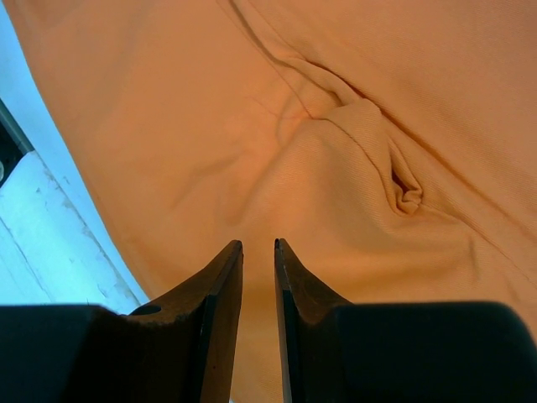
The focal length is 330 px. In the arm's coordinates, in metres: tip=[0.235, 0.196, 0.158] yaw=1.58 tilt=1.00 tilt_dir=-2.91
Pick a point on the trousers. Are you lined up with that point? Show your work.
Trousers: at (169, 109)
Going straight down, the gripper lands at: (313, 241)
Gap right in the image ≈ -0.141 m
Gap up in the image ≈ 0.128 m
Image right, in the arm's axes = (cos(yaw), sin(yaw)) = (cos(1.58), sin(1.58)) = (-0.009, 1.000)
Image up, in the arm's axes = (-sin(yaw), cos(yaw)) = (-1.000, -0.009)
Move = gap right × image right + gap up × image up = -0.141 × (-0.009, 1.000) + 0.128 × (-1.000, -0.009) = (-0.127, -0.142) m
New position = tip + move = (0.235, 0.196) + (-0.127, -0.142) = (0.108, 0.054) m
Distance to move = √((-0.127)² + (-0.142)²) = 0.191 m
Lined up (within 0.02 m)? 0.191 ≥ 0.02, so no
